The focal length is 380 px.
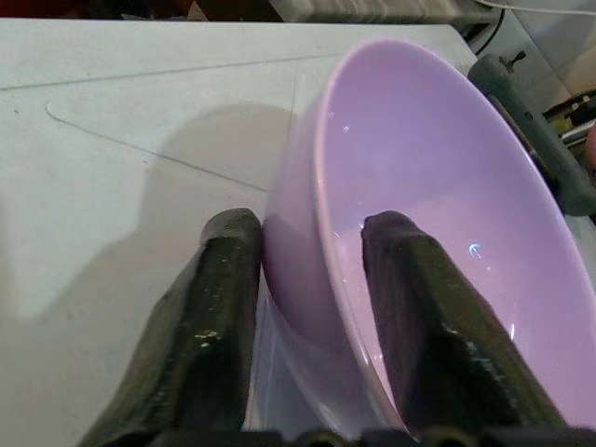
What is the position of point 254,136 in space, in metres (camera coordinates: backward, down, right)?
(-0.167, -0.037, -0.018)

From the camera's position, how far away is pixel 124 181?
12.2 centimetres

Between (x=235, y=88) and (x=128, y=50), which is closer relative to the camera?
(x=128, y=50)

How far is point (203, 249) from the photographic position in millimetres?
83

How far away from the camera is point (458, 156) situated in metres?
0.172

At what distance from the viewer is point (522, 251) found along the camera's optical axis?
178 millimetres

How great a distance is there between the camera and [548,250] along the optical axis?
0.174 m

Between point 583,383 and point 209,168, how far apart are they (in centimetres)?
17.3

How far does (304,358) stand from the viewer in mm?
95

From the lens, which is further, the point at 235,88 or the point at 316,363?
the point at 235,88

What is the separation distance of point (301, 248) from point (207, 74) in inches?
4.64

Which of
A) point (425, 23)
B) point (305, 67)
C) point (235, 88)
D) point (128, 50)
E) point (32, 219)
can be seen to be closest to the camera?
point (32, 219)

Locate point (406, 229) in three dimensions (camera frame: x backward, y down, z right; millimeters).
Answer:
(-82, 2, 24)

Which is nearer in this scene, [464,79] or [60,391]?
[60,391]

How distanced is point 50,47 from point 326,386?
5.44 inches

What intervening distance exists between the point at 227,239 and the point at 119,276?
0.150 feet

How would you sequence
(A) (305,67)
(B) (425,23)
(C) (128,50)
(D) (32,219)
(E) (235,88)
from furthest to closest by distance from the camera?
(B) (425,23) > (A) (305,67) > (E) (235,88) > (C) (128,50) > (D) (32,219)

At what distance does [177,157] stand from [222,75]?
56mm

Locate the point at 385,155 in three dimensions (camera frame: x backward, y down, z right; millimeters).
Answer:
(-166, -28, 39)

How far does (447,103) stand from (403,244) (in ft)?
0.335

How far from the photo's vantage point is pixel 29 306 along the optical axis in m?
0.093

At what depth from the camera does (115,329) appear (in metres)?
0.101

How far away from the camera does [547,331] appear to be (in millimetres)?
168
